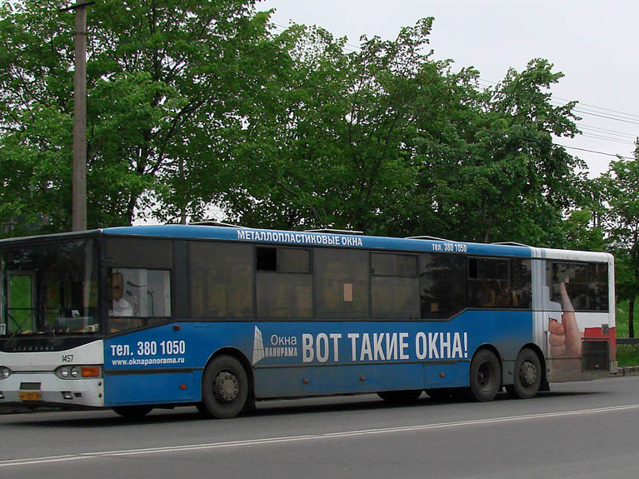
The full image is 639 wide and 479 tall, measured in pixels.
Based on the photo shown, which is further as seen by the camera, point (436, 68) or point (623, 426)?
point (436, 68)

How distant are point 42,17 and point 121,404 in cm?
1430

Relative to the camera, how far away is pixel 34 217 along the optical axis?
2390cm

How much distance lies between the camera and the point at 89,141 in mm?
23285

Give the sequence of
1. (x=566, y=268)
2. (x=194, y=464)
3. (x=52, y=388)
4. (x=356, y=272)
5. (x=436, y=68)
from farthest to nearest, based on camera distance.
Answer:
(x=436, y=68) → (x=566, y=268) → (x=356, y=272) → (x=52, y=388) → (x=194, y=464)

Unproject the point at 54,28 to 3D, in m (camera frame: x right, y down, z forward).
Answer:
(-6.67, -5.31, 26.08)

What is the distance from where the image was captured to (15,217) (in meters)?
23.7

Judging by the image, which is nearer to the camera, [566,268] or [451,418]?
[451,418]

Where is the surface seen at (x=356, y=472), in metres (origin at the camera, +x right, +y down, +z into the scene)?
(0.37, 2.28, 10.13)

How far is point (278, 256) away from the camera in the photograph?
688 inches

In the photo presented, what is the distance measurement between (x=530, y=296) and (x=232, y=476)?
13311 mm

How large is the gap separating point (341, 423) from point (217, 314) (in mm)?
2627

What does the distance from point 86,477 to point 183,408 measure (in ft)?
31.9

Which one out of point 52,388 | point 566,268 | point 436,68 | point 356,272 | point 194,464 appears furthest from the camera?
point 436,68

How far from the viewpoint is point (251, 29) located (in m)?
28.4

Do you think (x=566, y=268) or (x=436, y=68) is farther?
(x=436, y=68)

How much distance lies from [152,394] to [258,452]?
408cm

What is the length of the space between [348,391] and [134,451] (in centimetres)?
711

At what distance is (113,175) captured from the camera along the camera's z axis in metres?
23.1

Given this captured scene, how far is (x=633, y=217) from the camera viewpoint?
1421 inches

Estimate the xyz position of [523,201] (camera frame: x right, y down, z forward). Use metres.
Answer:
(5.73, -1.07, 29.37)

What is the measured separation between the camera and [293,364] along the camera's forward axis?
17.3 meters

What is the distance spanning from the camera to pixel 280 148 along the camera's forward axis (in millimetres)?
27497
